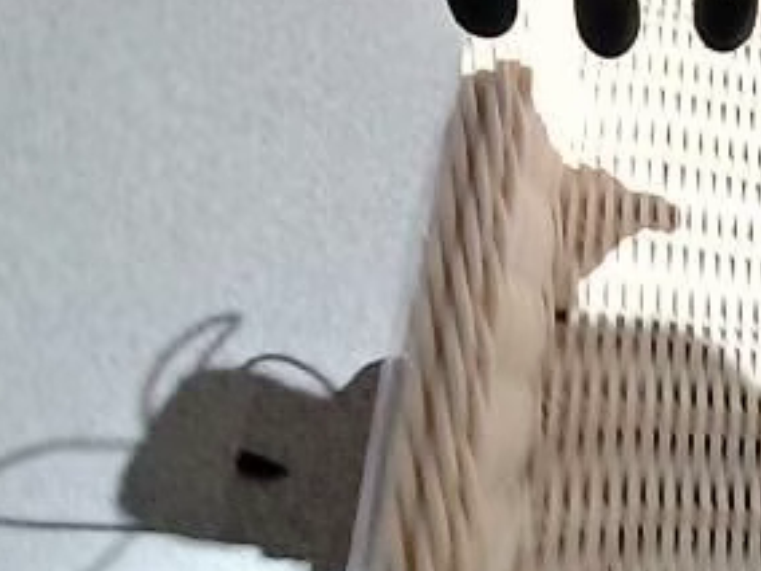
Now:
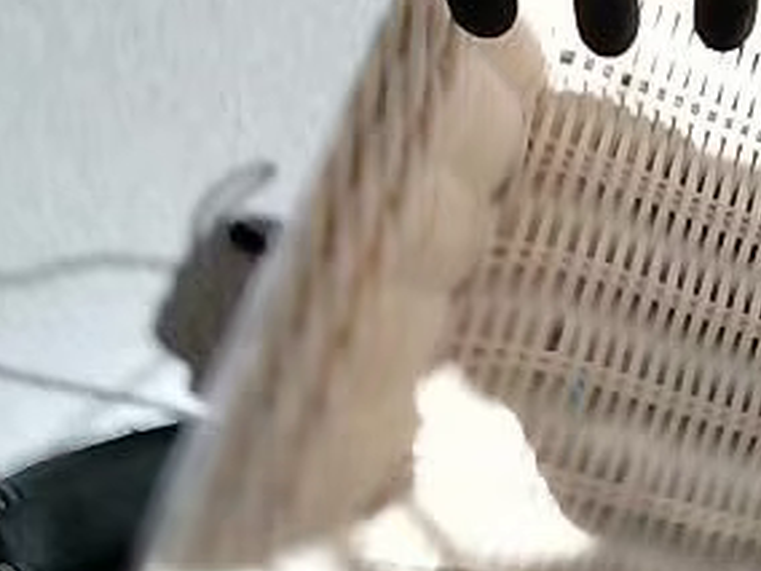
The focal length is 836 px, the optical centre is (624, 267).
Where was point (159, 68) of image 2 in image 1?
[126, 311]
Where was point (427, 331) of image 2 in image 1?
out of view
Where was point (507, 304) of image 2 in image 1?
out of view
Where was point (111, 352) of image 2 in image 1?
out of view
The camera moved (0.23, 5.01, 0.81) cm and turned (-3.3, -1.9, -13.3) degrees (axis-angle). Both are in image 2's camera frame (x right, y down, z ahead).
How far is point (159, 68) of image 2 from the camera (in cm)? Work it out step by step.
In image 1: (126, 311)
Lens distortion: small
Corrected for the turn = (126, 311) rotated by (3.3, 1.9, 13.3) degrees = (170, 152)
Parallax in y = 152 - 68 = 84 px
Pixels from centre = 152 - 267 = -115 px
Depth = (focal length · move down - pixels from centre · move ahead) / parallax = (836 · 5.01 - (-115) · 0.81) / 84 = (4188.36 - (-93.15)) / 84 = 4281.51 / 84 = 51.0 cm
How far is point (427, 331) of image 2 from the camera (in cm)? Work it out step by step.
In image 1: out of view, so can't triangulate
Depth by eye ≈ 18.4 cm
